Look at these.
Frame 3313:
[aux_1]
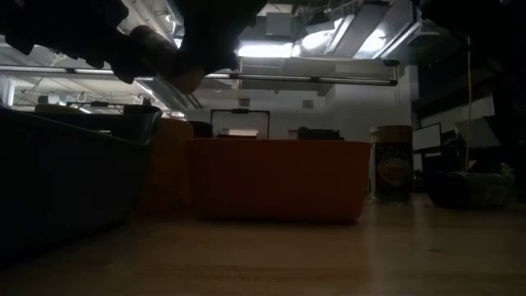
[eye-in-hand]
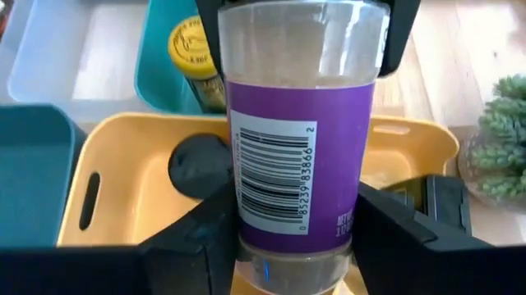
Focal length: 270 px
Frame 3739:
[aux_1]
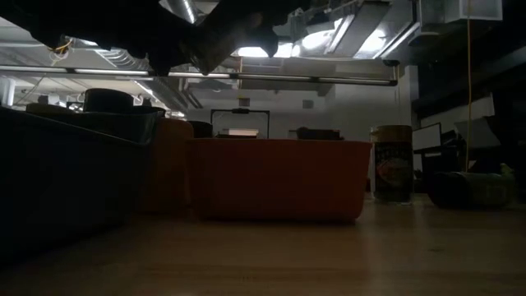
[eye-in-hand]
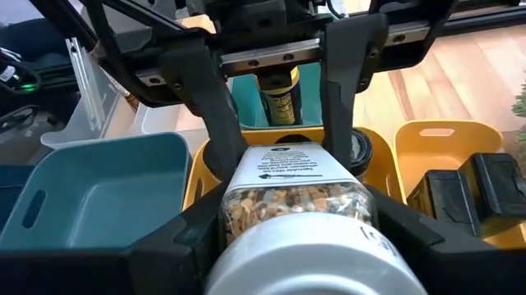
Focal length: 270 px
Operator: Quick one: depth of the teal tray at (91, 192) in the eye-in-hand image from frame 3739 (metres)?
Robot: 0.385
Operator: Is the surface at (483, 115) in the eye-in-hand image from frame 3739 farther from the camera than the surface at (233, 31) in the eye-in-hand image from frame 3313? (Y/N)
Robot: Y
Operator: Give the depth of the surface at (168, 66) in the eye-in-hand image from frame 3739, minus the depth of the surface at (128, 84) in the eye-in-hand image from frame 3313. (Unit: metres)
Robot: -0.184
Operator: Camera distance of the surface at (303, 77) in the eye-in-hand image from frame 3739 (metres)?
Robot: 0.424
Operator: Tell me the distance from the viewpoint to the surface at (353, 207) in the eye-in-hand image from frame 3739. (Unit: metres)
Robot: 0.065
